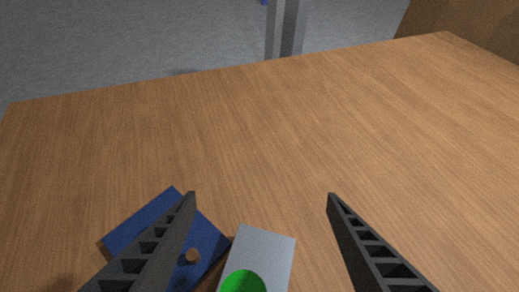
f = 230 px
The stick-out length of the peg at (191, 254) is 15 mm.
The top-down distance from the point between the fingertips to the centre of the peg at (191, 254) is 64 mm.
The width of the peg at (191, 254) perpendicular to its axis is 12 mm.
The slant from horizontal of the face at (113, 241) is 0 deg.
